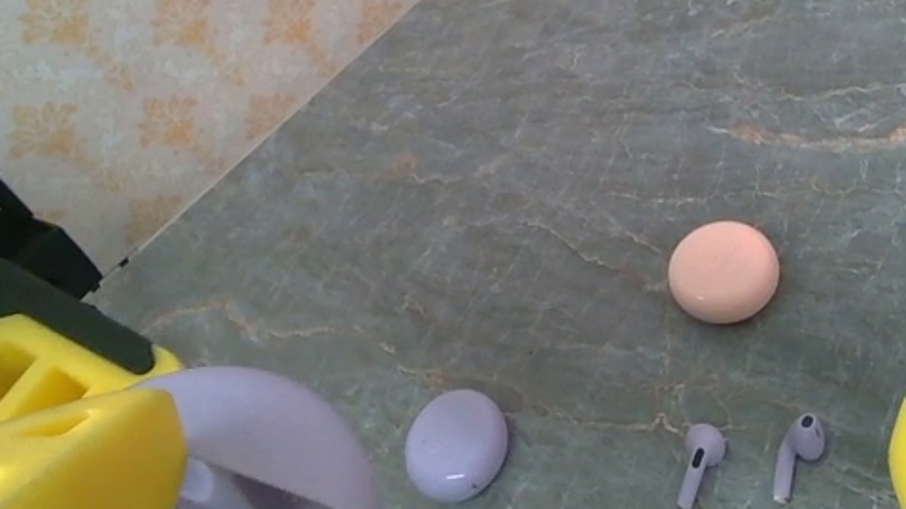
- If detections are sorted by top-left-origin y in descending order, which comes first, the pink disc near (723, 269) or the lilac disc near (458, 443)?
(a) the lilac disc
(b) the pink disc
- (a) the lilac disc
- If the pink disc near (723, 269) stays put and the lilac disc near (458, 443) is nudged sideways toward it, is the lilac disc near (458, 443) nudged left or right?
(a) right
(b) left
- (a) right
- Tap the pink disc near (723, 269) on its side nearest the lilac disc near (458, 443). Does it scoot right or left as the camera sees it?
(a) left
(b) right
- (b) right
